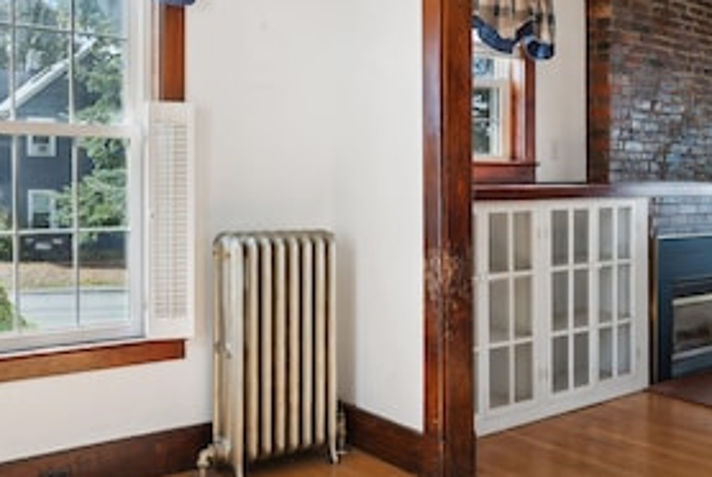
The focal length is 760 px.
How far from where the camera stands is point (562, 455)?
144 inches

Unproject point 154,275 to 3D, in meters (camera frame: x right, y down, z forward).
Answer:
(-0.83, 0.15, 3.08)

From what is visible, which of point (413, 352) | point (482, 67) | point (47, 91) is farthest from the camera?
point (482, 67)

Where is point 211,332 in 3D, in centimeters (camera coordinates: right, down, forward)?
(-64, 40, 333)

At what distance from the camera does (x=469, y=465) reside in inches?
131

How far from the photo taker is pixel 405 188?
3327mm

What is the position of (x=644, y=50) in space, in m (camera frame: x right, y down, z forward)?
(1.85, -1.24, 5.04)

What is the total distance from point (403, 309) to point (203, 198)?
99 cm

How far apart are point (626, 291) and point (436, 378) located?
6.10 ft

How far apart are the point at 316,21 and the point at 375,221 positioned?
3.25 ft

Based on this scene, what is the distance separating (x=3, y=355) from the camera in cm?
279

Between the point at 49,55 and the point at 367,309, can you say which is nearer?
the point at 49,55

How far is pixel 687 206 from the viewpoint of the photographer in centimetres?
501

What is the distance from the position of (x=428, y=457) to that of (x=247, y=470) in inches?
30.3

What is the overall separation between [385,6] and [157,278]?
155 centimetres

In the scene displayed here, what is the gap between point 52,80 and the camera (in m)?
2.86

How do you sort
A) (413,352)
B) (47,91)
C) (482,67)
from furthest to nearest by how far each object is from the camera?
(482,67)
(413,352)
(47,91)

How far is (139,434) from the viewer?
3.16 m

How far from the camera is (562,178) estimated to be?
4873 millimetres

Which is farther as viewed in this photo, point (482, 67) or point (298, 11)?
point (482, 67)

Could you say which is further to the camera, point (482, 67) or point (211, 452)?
point (482, 67)

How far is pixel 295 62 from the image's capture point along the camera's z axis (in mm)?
3488

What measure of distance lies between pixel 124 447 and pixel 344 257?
4.18 ft
